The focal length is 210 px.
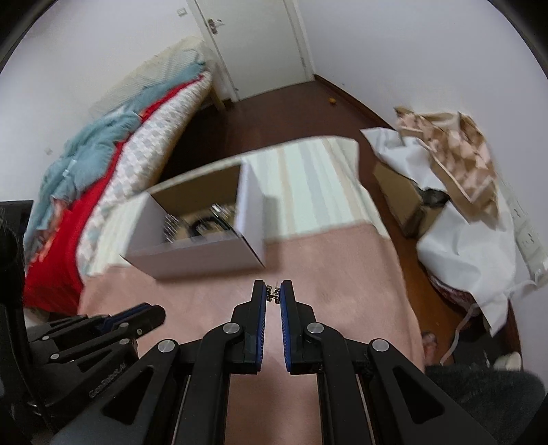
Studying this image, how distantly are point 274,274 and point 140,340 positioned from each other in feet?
0.71

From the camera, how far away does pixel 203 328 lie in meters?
0.22

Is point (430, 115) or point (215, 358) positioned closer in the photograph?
point (215, 358)

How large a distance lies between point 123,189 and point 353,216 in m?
0.62

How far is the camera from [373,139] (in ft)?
2.40

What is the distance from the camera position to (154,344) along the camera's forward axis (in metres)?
0.22

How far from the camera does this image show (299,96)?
1.63 meters

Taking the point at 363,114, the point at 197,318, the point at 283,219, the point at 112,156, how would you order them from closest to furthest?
the point at 197,318 < the point at 283,219 < the point at 112,156 < the point at 363,114

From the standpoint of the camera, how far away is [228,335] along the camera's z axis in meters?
0.07

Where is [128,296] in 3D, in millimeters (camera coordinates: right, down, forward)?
(-237, 106, 277)

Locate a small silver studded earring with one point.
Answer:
[273,296]

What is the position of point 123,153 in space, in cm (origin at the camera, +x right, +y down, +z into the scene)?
(-57.7, -30.7, 63.0)

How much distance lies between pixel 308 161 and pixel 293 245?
6.39 inches

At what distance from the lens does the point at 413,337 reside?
0.16 metres

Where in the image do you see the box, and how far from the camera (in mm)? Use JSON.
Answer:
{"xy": [195, 256], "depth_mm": 225}

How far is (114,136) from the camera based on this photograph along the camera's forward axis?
0.64 metres

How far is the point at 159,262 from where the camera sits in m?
0.24

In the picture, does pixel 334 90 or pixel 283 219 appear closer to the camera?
pixel 283 219

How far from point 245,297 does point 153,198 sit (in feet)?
0.73
